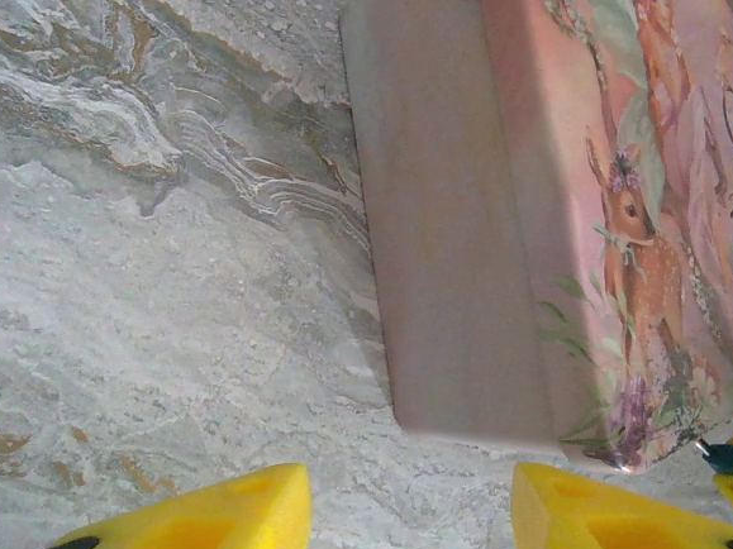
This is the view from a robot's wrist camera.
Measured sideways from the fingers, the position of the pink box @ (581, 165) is 4.0cm to the right.
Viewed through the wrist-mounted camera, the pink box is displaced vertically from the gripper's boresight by 5.1cm up.
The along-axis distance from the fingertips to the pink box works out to 5.1cm.
